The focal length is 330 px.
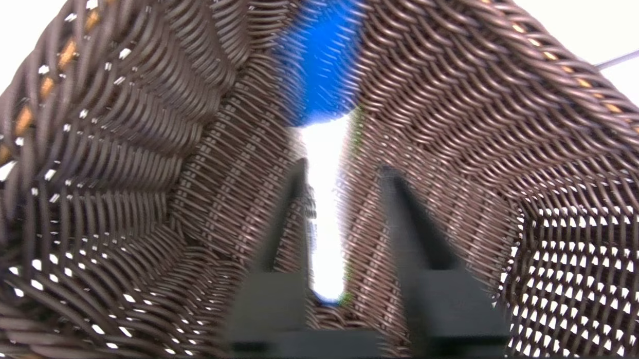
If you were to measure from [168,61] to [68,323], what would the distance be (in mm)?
100

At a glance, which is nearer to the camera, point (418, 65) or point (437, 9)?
point (437, 9)

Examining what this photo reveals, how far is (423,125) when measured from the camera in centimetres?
21.6

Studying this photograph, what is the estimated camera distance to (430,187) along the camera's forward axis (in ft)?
0.77

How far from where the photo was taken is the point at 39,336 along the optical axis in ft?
0.31

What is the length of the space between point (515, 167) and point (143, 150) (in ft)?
0.71

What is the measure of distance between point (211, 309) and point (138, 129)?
84 mm

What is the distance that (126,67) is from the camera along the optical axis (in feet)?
0.38

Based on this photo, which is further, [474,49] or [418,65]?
[418,65]

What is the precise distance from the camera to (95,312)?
11.0 cm

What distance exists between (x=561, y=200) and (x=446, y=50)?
13.6cm

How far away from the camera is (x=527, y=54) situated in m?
0.15

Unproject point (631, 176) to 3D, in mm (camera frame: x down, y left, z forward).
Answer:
(-1, -167, 177)

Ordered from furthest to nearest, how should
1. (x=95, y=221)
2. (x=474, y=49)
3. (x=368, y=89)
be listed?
(x=368, y=89)
(x=474, y=49)
(x=95, y=221)

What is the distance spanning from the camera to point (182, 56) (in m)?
0.14

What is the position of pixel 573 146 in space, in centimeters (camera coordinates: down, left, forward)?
(-1.8, -13.7, 17.7)

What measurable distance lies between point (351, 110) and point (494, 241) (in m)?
0.14

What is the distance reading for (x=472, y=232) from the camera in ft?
0.79

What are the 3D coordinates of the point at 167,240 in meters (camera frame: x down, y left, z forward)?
(0.033, 0.081, 0.176)

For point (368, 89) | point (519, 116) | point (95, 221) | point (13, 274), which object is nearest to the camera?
point (13, 274)

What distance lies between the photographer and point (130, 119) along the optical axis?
0.13m

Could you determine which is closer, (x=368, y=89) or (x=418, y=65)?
(x=418, y=65)

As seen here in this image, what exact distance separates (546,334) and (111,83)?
10.44 inches
